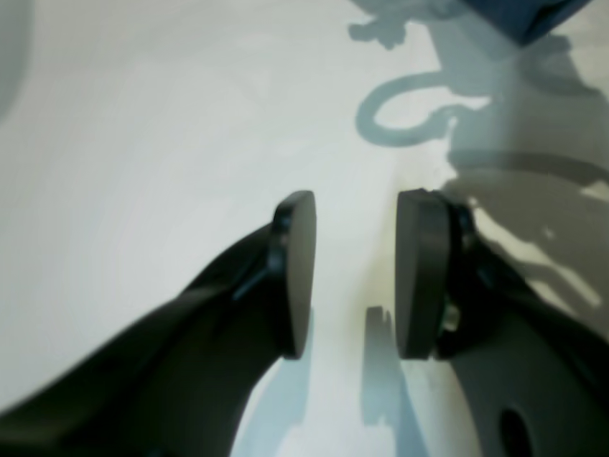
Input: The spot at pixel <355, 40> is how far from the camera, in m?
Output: 0.231 m.
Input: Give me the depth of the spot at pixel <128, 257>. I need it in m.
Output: 0.218 m.
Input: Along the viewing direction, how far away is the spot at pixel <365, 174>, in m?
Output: 0.200 m.
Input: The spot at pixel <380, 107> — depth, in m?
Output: 0.212 m.
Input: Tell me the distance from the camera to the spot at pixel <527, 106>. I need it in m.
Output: 0.190 m.
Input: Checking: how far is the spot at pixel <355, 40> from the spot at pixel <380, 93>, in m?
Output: 0.040 m.
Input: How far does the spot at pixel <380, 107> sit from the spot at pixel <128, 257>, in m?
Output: 0.153 m.
